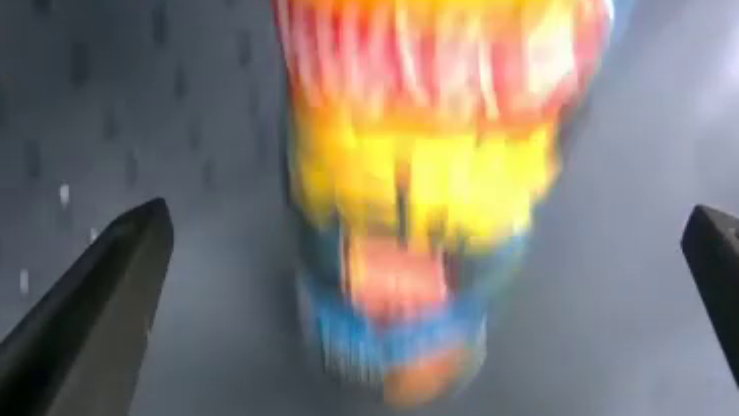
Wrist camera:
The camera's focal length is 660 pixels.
Question: The can at (437, 144) is how far from the camera?
(a) 11 cm
(b) 23 cm
(c) 2 cm
(d) 5 cm
Answer: (a) 11 cm

Question: the depth at the spot at pixel (639, 358)?
(a) 88 cm
(b) 22 cm
(c) 177 cm
(d) 44 cm
Answer: (b) 22 cm

Question: Which object, the spot at pixel (420, 257) or the spot at pixel (635, 354), has more distance to the camera?
(a) the spot at pixel (635, 354)
(b) the spot at pixel (420, 257)
Answer: (a) the spot at pixel (635, 354)

Question: how much further back is the spot at pixel (186, 295) compared to the spot at pixel (467, 87)
(a) 10 cm
(b) 15 cm
Answer: (b) 15 cm

